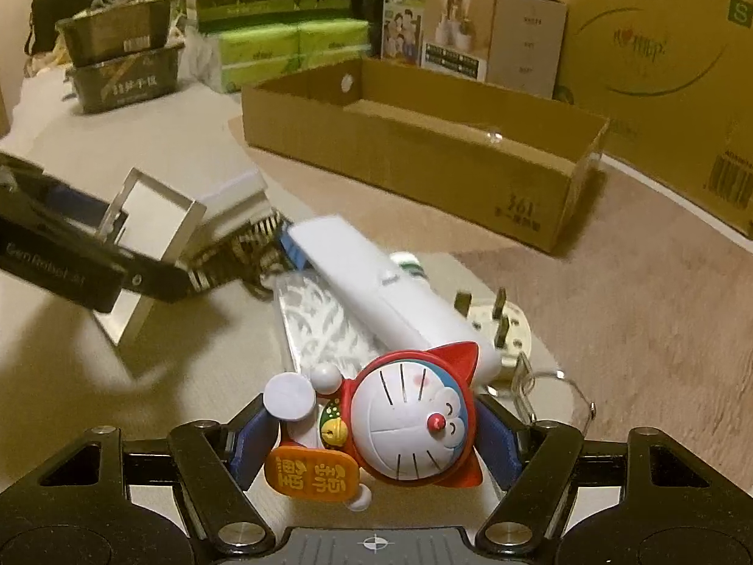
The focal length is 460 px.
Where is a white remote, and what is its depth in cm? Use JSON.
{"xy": [394, 292], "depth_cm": 21.9}
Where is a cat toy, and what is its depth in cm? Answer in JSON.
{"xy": [406, 420], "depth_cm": 11.4}
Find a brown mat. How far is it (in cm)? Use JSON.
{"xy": [649, 298], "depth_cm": 29.9}
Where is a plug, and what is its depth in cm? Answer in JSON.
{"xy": [497, 326], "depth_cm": 24.6}
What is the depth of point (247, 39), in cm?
59.4
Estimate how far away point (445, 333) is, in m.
0.198
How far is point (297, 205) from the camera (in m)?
0.373
